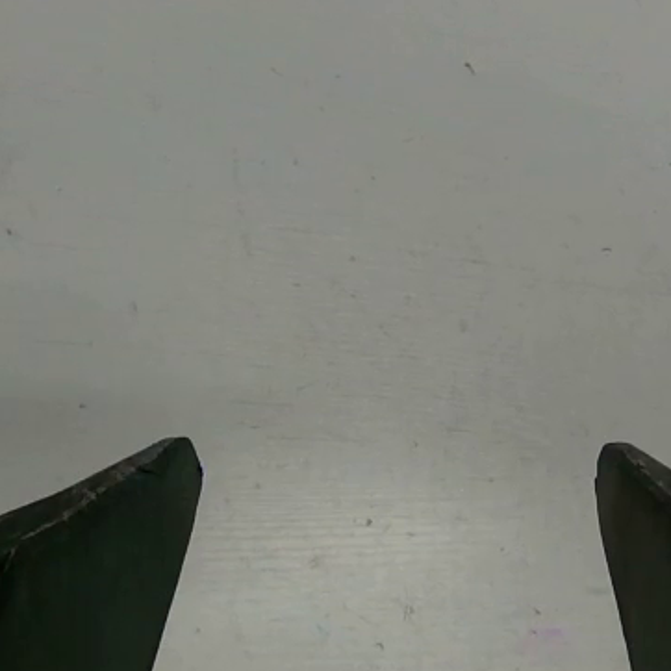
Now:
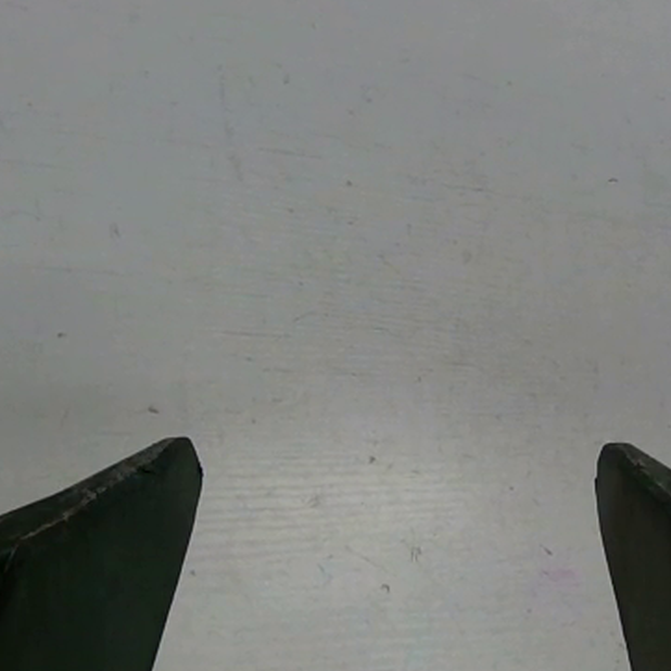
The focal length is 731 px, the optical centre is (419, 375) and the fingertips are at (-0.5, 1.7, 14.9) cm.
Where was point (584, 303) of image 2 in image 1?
[576, 368]
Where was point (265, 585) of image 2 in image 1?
[264, 643]
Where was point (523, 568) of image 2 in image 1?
[512, 627]
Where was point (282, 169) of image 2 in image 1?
[290, 246]
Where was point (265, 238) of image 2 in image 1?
[272, 311]
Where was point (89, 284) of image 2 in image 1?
[109, 358]
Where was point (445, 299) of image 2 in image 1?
[442, 367]
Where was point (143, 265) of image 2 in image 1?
[158, 340]
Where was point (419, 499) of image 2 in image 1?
[413, 560]
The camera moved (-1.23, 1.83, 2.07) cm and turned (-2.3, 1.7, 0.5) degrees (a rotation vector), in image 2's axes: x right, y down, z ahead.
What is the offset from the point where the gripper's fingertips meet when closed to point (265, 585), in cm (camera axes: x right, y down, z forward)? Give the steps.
Same point in image 1: (264, 643)
Lens distortion: small
Without the rotation = (264, 643) rotated by (2.3, -1.7, -0.5) degrees = (246, 613)
Shift in y = 613 - 585 = 28 px
Pixels from centre = 613 - 375 = 238 px
Depth = (focal length * move down - pixels from centre * move ahead) / shift = (731 * 1.83 - 238 * 2.07) / 28 = (1337.73 - 492.66) / 28 = 845.07 / 28 = 30.2 cm
Right of the camera = (x - centre x) * depth / focal length = (265 - 419) * 30.2 / 731 = -6.4 cm
Down from the camera = (y - centre y) * depth / focal length = (585 - 375) * 30.2 / 731 = 8.7 cm
Offset = (right, down, depth) - fingertips = (-6.4, 8.7, 30.2) - (-0.5, 1.7, 14.9) = (-5.9, 7.0, 15.3) cm
Would the fingertips close on that exact spot? no
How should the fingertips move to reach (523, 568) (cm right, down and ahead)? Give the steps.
Same point in image 1: (512, 627)
Lens distortion: small
Without the rotation = (512, 627) rotated by (2.3, -1.7, -0.5) degrees = (491, 593)
Shift in x = 491 - 523 = -32 px
Pixels from centre = 491 - 419 = 72 px
Depth = (focal length * move right - pixels from centre * move ahead) / shift = (731 * (-1.23) - 72 * 2.07) / (-32) = (-899.13 - 149.04) / (-32) = -1048.17 / (-32) = 32.8 cm
Right of the camera = (x - centre x) * depth / focal length = (523 - 419) * 32.8 / 731 = 4.7 cm
Down from the camera = (y - centre y) * depth / focal length = (568 - 375) * 32.8 / 731 = 8.7 cm
Offset = (right, down, depth) - fingertips = (4.7, 8.7, 32.8) - (-0.5, 1.7, 14.9) = (5.2, 7.0, 17.9) cm
Would the fingertips close on that exact spot? no
